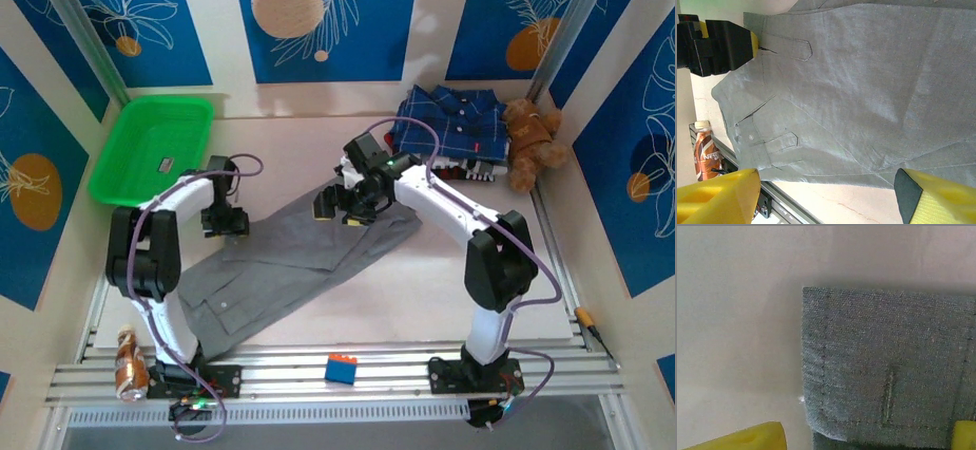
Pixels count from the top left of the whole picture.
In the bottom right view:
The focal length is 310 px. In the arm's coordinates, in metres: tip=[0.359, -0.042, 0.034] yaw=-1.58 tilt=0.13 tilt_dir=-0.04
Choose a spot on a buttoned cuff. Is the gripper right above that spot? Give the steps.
Buttoned cuff: at (886, 370)
Where the gripper would land: (868, 436)
Error right in the picture ~ 0.006 m
Error up in the picture ~ 0.021 m
Picture right, in the arm's axes = (cos(yaw), sin(yaw)) = (cos(-1.58), sin(-1.58)) = (-0.009, -1.000)
Picture up, in the arm's axes = (-sin(yaw), cos(yaw)) = (1.000, -0.009)
Move = error right * picture right + error up * picture up = 0.006 * (-0.009, -1.000) + 0.021 * (1.000, -0.009) = (0.021, -0.006) m
New position = tip + move = (0.359, -0.042) + (0.021, -0.006) = (0.380, -0.048) m
Length of the move = sqrt(0.021**2 + (-0.006)**2) = 0.022 m
Lined up (within 0.02 m)? 0.022 >= 0.02, so no
